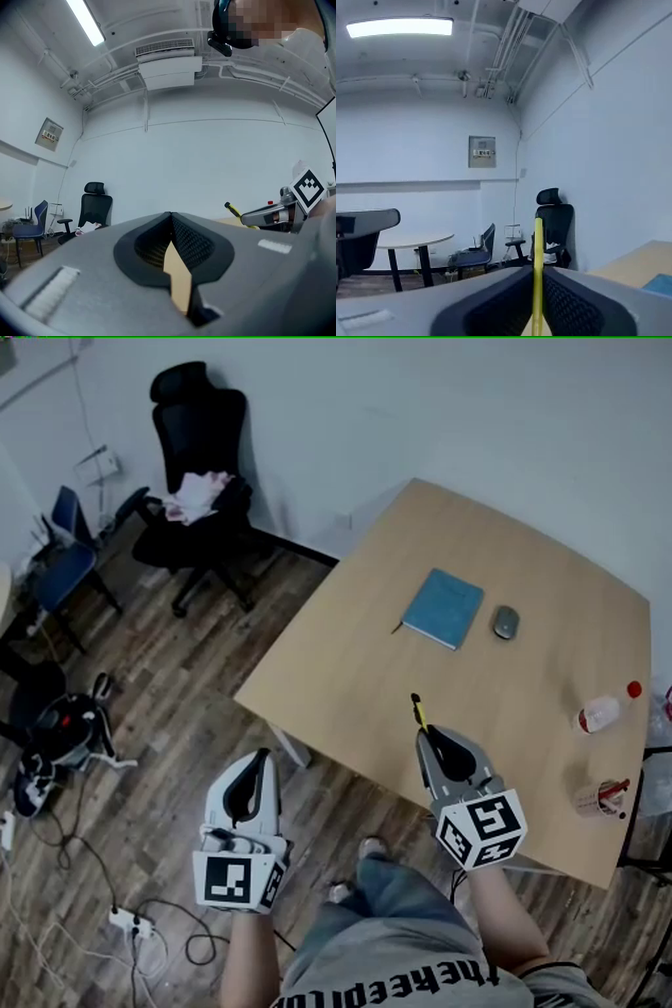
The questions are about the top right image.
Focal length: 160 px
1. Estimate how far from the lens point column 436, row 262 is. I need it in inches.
That's 88.5 in.
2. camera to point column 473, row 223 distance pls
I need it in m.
It's 2.512 m away.
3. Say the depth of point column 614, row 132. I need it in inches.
Estimated at 39.0 in.
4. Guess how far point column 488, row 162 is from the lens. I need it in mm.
I'd estimate 2689 mm.
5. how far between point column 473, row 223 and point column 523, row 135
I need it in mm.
approx 1688 mm
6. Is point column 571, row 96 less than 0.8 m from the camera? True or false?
False.
